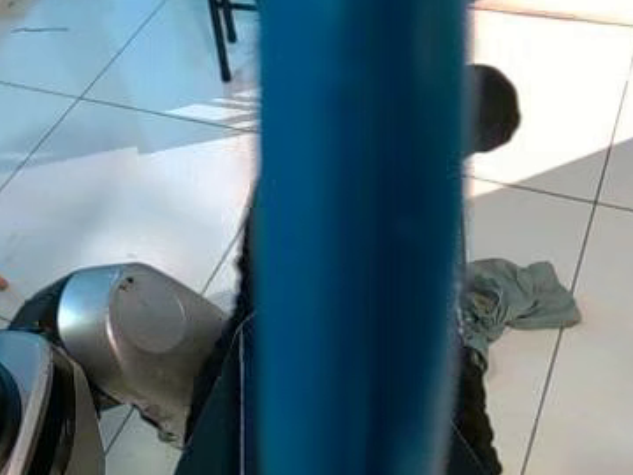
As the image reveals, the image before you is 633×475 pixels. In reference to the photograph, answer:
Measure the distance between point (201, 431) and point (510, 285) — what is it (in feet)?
3.082

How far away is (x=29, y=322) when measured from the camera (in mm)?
396

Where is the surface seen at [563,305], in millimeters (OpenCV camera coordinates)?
(324, 88, 976)

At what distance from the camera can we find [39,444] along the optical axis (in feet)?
0.879

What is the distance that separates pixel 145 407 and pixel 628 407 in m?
0.706

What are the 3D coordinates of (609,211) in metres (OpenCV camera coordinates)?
(0.432, -0.040, 1.100)

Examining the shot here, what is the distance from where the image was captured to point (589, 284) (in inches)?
40.54

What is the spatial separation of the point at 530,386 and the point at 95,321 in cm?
68.9

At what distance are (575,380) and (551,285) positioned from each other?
0.129 meters

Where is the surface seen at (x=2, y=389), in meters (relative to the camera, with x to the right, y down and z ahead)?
(-0.122, 0.059, 0.266)

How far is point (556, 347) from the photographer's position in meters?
0.958

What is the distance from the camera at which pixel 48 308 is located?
1.304ft

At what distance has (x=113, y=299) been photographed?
385 mm

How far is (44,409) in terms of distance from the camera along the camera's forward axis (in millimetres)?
274

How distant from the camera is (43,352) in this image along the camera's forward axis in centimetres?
29.6

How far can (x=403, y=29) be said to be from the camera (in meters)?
0.056
